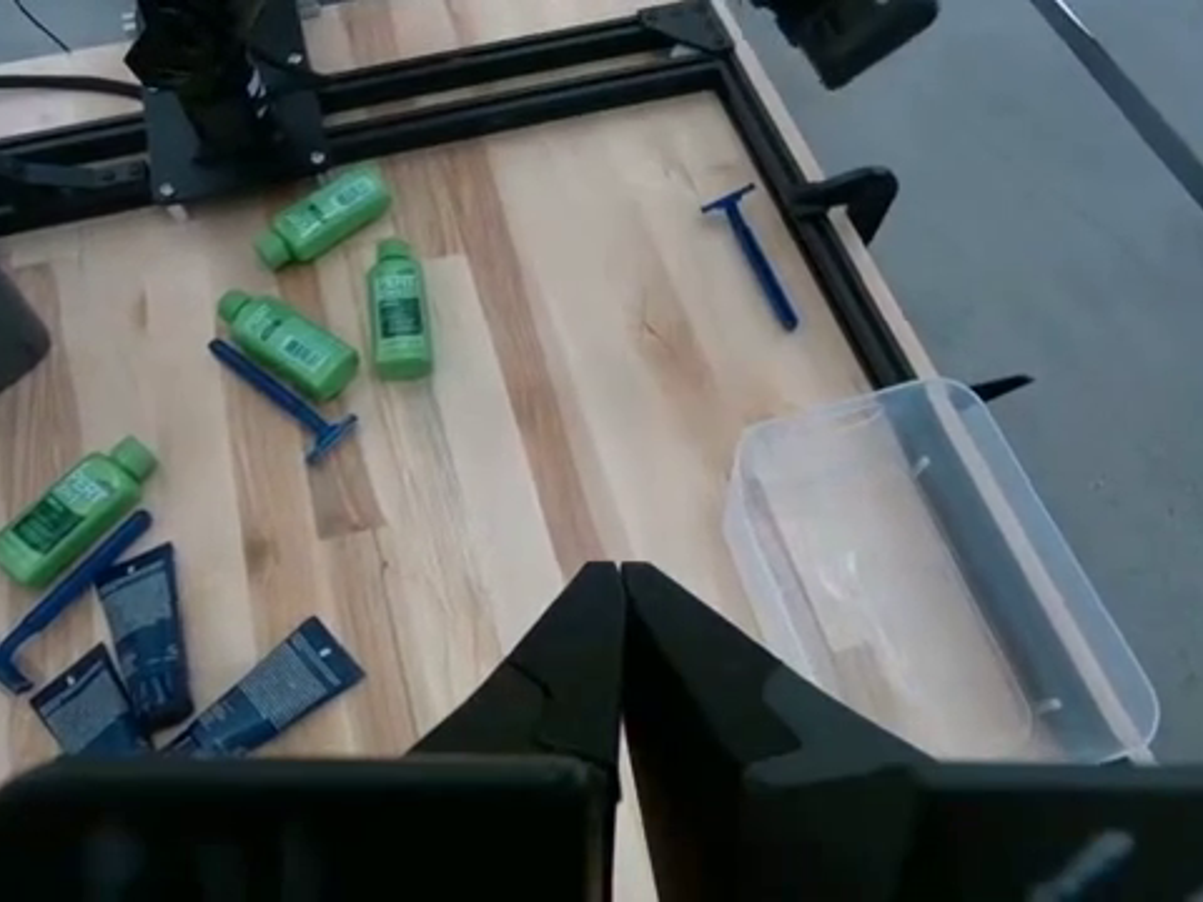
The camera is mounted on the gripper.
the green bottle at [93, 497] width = 41 mm
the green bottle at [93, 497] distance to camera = 465 mm
